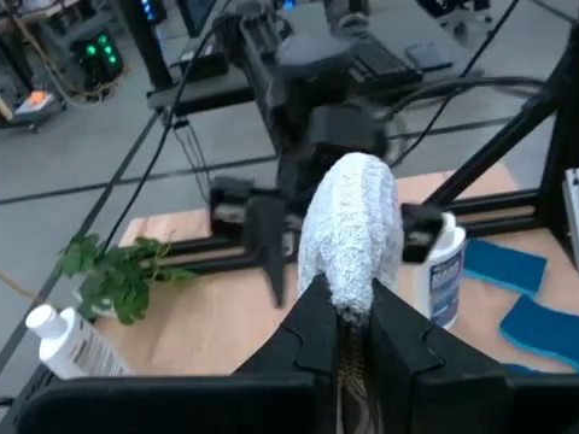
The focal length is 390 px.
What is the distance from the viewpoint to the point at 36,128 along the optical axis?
389.6 cm

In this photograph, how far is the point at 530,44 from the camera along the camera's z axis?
295.3 centimetres

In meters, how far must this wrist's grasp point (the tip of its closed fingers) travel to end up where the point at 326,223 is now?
0.019

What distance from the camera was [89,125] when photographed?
367.4cm

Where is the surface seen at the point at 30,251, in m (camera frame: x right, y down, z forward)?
(-1.533, 0.205, 2.362)

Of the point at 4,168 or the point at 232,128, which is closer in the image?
the point at 232,128

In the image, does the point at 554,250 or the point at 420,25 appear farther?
the point at 420,25

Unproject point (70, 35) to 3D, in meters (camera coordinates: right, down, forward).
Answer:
(-2.346, -1.949, 4.278)

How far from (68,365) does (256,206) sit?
30.6 centimetres

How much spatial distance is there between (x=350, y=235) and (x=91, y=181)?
3112mm

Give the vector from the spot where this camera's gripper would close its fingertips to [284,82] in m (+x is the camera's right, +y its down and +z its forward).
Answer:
(-0.018, -0.125, 0.196)

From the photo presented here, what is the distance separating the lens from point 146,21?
34.44 inches

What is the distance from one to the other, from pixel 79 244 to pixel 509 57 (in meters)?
3.239

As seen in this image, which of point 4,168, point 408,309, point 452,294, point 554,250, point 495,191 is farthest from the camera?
point 4,168

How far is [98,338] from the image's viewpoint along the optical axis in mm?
476

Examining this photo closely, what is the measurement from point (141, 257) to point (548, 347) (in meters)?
0.553

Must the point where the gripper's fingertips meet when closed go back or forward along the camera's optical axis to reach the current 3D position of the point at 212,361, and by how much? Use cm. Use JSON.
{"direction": "forward", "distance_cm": 41.9}

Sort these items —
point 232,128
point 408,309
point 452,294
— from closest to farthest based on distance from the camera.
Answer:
point 408,309
point 452,294
point 232,128

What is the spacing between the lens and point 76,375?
16.90 inches

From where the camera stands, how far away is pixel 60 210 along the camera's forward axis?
263.7 cm

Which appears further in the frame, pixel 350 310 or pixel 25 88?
pixel 25 88

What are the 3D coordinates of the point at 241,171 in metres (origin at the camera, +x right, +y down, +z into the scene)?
(-0.298, -0.285, 2.491)

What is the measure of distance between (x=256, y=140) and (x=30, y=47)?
9.718 ft

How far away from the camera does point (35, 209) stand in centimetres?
272.3

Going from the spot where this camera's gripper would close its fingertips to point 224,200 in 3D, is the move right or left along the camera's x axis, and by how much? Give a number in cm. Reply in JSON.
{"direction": "left", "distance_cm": 6.1}

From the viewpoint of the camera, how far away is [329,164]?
0.282 meters

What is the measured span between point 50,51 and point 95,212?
262.3cm
